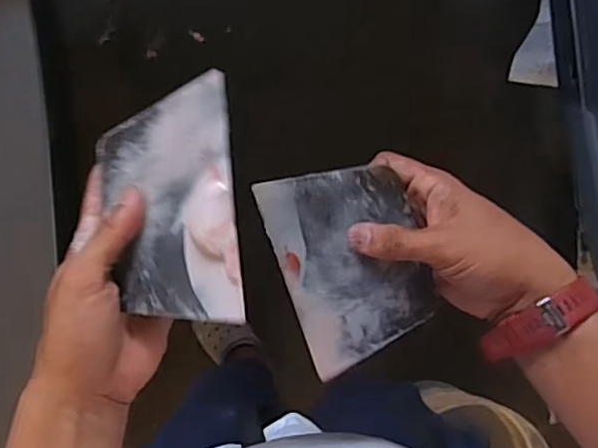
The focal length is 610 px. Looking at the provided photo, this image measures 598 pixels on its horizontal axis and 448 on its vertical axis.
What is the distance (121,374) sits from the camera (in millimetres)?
376

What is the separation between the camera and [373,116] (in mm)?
1389

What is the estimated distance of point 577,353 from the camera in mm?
385

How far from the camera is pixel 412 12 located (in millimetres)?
1325

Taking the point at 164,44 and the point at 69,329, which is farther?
the point at 164,44

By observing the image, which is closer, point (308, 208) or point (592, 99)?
point (308, 208)

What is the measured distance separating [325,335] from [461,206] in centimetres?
12.9

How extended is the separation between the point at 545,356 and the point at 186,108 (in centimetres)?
27.4

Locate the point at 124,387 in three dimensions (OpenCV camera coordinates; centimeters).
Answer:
(-10.9, 10.1, 37.9)

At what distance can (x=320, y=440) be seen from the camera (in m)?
0.499

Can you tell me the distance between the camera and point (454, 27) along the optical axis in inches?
51.71

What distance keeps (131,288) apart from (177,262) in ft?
0.122

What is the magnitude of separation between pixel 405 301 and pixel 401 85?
999 mm

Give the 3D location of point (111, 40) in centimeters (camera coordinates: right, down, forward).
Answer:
(-45.0, -44.0, 142.6)

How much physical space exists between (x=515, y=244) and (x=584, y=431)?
123mm

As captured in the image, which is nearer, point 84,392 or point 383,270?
point 84,392

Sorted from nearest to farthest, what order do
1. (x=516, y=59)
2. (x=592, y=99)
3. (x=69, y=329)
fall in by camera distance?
(x=69, y=329)
(x=592, y=99)
(x=516, y=59)

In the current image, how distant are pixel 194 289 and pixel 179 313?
18 millimetres

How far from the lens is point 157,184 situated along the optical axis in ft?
1.235

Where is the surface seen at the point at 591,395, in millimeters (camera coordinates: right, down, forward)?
(179, 105, 387)

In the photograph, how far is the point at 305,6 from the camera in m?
1.399

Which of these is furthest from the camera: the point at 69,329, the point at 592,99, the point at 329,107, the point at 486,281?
the point at 329,107

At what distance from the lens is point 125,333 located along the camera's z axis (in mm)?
383
